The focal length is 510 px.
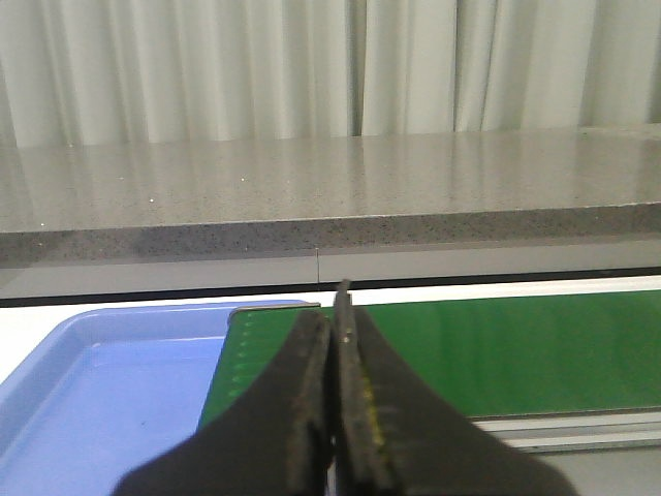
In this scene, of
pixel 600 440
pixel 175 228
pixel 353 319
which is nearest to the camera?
pixel 353 319

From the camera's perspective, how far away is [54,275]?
0.59 m

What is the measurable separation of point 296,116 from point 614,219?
2.141ft

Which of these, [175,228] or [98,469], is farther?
[175,228]

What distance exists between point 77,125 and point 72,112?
0.091ft

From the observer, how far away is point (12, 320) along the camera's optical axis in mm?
558

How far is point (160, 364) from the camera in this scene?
0.47 metres

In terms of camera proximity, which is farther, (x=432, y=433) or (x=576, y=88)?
(x=576, y=88)

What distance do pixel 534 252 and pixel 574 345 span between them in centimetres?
25.6

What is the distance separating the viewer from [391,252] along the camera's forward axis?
0.60 metres

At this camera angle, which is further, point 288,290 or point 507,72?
point 507,72

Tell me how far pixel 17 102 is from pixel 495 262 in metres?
0.96

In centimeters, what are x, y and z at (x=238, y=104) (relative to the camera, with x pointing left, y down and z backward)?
(19.1, -25.1, -104.7)

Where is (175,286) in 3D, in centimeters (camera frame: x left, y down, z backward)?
(18.4, 7.0, -60.3)

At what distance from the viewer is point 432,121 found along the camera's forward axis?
3.492 ft

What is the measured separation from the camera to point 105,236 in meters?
0.57

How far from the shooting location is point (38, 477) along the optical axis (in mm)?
349

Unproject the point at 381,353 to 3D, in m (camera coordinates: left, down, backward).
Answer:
(-0.009, 0.022, -0.089)

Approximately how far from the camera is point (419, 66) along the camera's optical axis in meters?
1.02

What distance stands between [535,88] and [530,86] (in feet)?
0.04

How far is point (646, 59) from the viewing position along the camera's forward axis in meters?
1.03

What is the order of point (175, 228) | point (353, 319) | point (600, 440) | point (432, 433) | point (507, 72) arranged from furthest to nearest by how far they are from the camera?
point (507, 72) → point (175, 228) → point (600, 440) → point (353, 319) → point (432, 433)

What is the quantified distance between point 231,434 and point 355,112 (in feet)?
3.42
